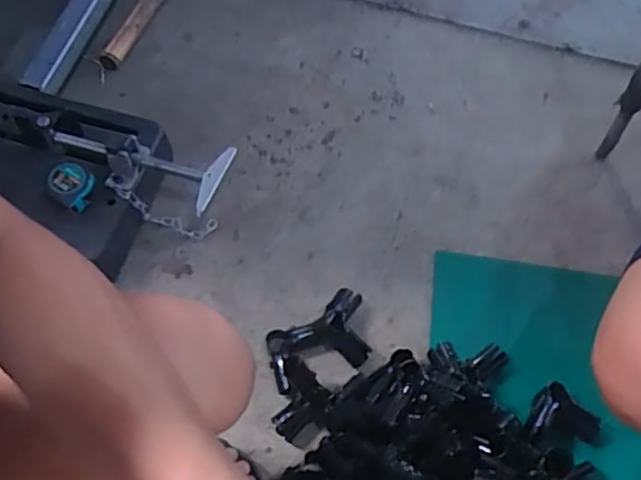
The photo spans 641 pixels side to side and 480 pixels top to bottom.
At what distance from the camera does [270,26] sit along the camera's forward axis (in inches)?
43.08

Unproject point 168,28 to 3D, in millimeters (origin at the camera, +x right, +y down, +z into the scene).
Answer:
(-263, -366, 1106)

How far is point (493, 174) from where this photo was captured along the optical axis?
100.9cm

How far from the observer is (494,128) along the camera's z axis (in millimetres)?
1057

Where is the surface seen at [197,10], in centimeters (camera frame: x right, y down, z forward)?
(-21.7, -40.3, 112.4)

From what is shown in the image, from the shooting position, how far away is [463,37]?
112.7 cm

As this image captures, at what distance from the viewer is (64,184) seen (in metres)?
0.834

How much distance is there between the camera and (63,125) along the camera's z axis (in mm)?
898

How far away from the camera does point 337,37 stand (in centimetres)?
110.7

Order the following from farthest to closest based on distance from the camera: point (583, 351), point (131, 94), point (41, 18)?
point (41, 18) → point (131, 94) → point (583, 351)

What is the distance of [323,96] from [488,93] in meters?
0.277

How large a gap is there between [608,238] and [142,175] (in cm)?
67.3

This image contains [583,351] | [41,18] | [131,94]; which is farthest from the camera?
[41,18]

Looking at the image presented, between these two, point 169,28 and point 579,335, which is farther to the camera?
point 169,28

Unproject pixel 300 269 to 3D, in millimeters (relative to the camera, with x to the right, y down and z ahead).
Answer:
(-28, 43, 923)

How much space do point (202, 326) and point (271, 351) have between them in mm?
419

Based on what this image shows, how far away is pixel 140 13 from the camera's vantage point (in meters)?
1.079

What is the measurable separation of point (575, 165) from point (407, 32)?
371 mm

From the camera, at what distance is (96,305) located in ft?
1.231

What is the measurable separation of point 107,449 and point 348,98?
2.711 feet

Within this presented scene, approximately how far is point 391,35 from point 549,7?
0.304m

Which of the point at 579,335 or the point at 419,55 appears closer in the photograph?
the point at 579,335

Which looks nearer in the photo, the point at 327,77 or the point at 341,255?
the point at 341,255
